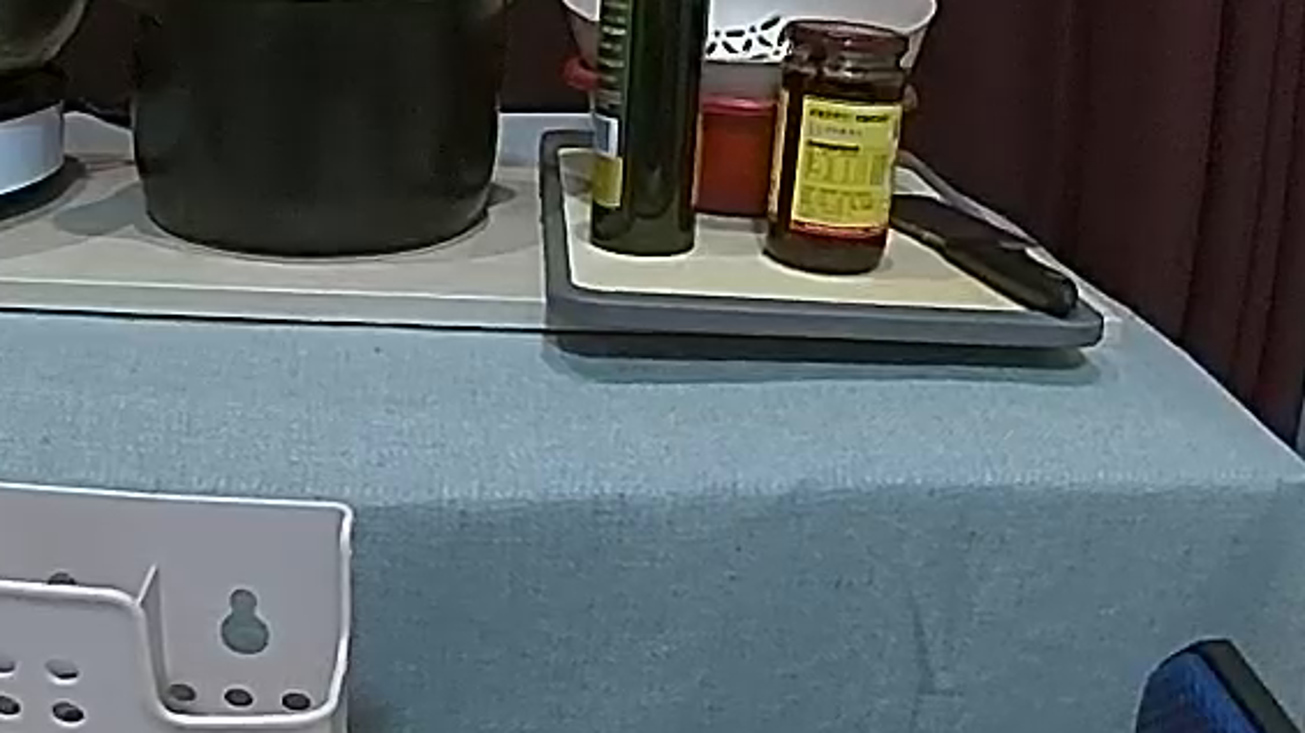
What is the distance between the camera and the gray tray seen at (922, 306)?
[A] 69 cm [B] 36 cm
[A] 69 cm
